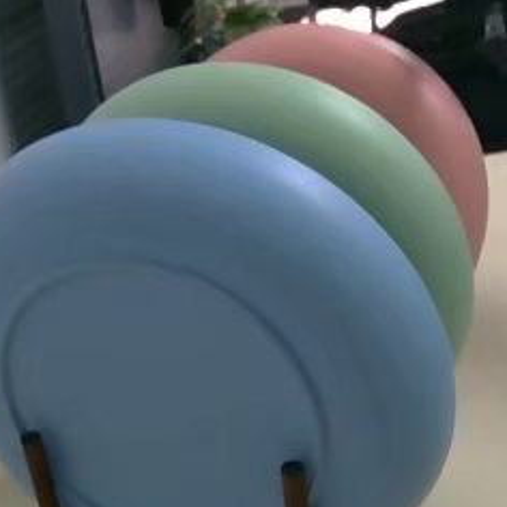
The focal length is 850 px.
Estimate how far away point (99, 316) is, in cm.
27.0
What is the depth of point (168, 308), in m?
0.259
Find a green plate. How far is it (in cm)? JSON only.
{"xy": [282, 108], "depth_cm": 30.1}
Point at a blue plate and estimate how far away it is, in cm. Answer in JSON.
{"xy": [192, 312], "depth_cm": 25.6}
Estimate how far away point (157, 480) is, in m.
0.291
